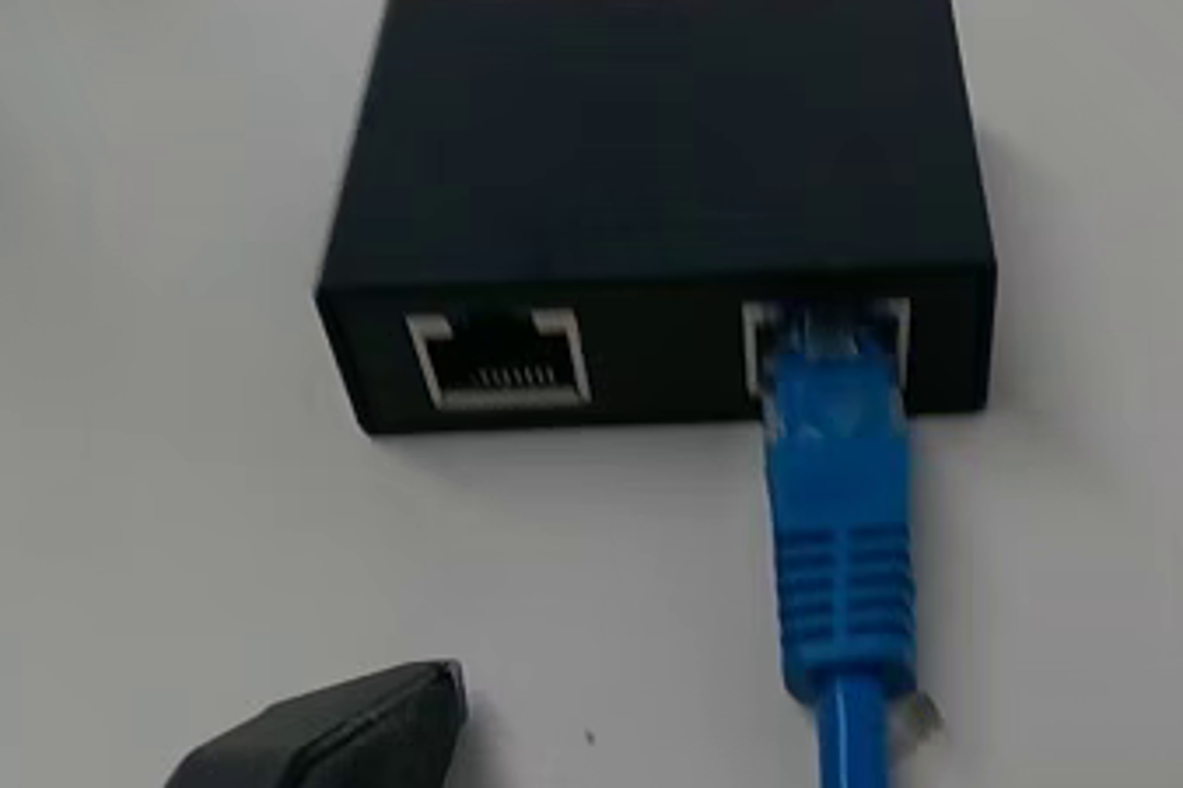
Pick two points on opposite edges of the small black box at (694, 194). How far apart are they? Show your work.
True size ≈ 5.2 cm
Opposite edges: (337, 208), (981, 184)
Size in pixels = √((981 − 337)² + (208 − 184)²) = 644 px
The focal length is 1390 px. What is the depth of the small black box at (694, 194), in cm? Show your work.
Depth = focal length × true size / size in pixels = 1390 × 5.2 / 644 = 11.2 cm
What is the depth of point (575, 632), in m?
0.108
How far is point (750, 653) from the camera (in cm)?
10.6
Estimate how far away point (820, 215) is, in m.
0.110
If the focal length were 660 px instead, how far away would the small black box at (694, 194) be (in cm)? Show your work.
Depth = focal length × true size / size in pixels = 660 × 5.2 / 644 = 5.3 cm
